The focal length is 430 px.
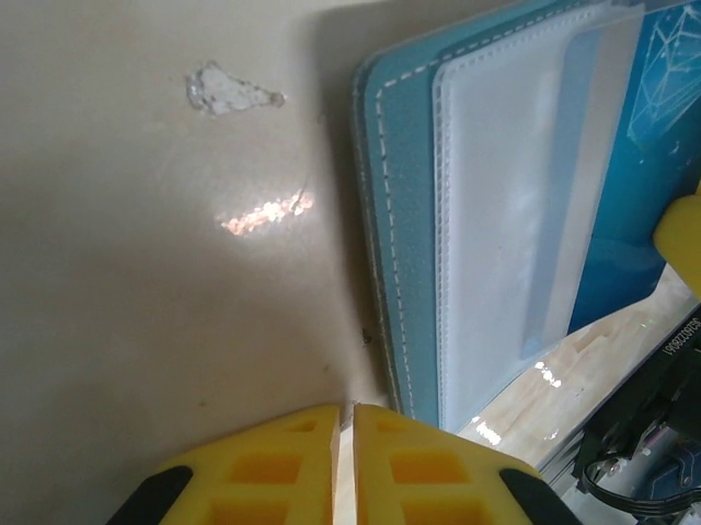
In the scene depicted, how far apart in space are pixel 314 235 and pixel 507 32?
42mm

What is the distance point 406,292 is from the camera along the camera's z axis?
0.244 ft

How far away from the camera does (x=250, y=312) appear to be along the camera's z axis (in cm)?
6.8

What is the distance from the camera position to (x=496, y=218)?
0.080 metres

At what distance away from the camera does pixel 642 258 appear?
0.409 ft

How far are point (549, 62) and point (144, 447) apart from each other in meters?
0.091

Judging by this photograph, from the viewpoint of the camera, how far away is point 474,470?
2.49 inches

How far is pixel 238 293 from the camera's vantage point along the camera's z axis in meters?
0.065

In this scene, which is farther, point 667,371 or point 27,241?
point 667,371

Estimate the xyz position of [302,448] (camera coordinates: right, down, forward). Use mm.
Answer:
(-7, 30, 70)

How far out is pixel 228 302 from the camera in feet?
0.214

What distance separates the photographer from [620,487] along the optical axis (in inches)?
11.77

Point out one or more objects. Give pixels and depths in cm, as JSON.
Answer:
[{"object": "table", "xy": [164, 273], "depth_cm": 5.7}]

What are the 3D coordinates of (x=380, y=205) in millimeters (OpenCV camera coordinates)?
(5, -9, 63)

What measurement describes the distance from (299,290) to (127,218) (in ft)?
0.097

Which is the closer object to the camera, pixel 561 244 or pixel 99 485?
pixel 99 485

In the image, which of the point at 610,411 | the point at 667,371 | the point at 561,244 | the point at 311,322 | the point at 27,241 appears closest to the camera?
the point at 27,241

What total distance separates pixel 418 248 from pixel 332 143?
0.022 meters
